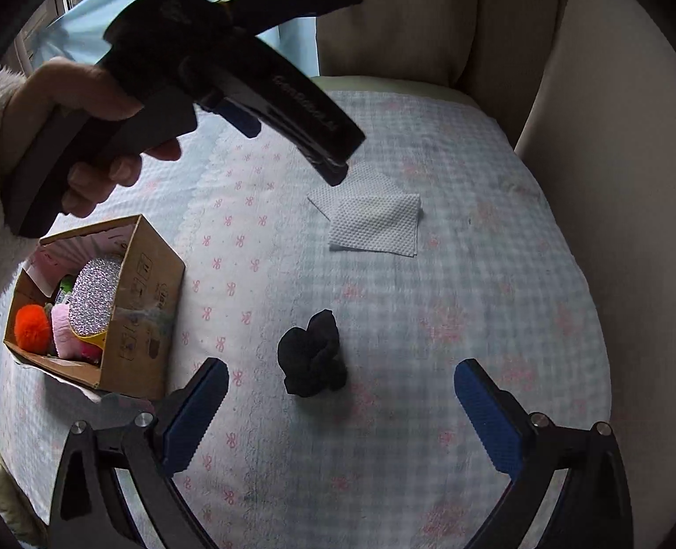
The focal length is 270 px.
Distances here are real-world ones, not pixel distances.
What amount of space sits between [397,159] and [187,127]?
0.312 metres

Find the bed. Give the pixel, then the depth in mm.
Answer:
(493,292), 254 mm

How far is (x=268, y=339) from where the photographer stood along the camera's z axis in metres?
0.247

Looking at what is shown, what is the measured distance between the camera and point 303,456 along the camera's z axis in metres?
0.193

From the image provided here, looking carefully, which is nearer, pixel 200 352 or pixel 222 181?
pixel 200 352

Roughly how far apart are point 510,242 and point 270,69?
315mm

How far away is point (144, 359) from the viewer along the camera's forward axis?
201 mm

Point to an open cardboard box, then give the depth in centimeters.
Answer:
[140, 301], 20.4 centimeters

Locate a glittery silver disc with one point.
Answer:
(95, 293)

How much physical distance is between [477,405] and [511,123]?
76.1cm

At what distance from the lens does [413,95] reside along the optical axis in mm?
466

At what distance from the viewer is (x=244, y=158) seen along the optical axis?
376 millimetres

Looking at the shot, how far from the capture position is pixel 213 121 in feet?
1.483

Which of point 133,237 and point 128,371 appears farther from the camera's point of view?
point 133,237

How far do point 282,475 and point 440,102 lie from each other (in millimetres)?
638

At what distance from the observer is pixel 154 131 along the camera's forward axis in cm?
9.4

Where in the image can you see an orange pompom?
(30, 328)

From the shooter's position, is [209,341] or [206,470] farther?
[209,341]

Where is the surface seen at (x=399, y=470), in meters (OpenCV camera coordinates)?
(0.052, 0.165, 0.181)

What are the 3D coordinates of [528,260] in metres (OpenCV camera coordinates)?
(0.230, -0.019, 0.269)

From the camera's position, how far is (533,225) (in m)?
0.296
